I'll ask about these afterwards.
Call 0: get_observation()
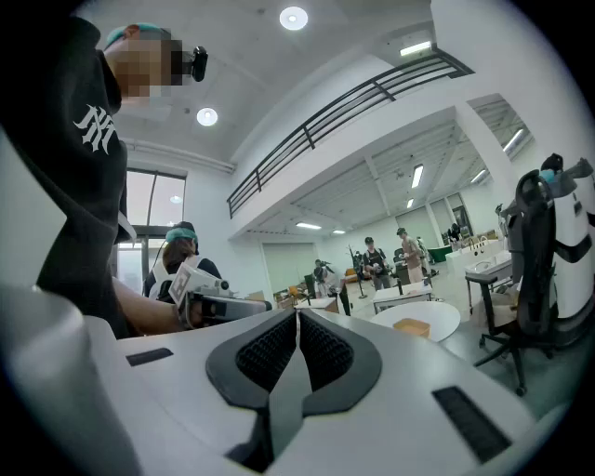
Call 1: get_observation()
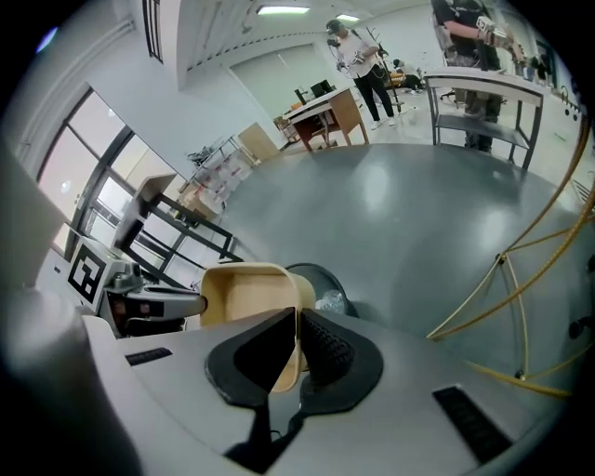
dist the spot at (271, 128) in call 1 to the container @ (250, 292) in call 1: 3.96m
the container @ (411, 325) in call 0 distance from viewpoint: 0.52m
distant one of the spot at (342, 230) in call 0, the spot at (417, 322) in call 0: The spot at (342, 230) in call 0
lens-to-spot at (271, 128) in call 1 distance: 2.88m
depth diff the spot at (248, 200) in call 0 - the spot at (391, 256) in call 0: -2.49m
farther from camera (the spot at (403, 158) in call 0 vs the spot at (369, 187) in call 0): The spot at (369, 187) in call 0
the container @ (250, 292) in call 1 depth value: 0.16m
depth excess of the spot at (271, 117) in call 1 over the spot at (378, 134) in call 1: 1.18m
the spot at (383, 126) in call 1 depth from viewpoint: 1.65m
